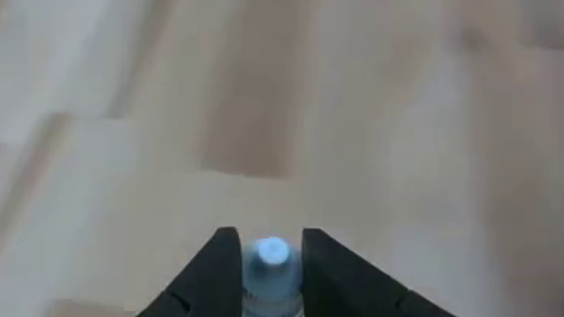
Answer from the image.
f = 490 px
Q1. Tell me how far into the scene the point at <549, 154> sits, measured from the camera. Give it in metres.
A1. 0.256

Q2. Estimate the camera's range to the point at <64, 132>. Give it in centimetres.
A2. 24.9

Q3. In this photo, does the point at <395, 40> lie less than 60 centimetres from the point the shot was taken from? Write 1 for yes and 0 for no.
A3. 1

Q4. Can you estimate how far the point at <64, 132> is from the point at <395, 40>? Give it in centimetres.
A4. 19.9

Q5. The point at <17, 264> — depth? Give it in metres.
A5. 0.202

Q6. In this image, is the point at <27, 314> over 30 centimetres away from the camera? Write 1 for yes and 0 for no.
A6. 0

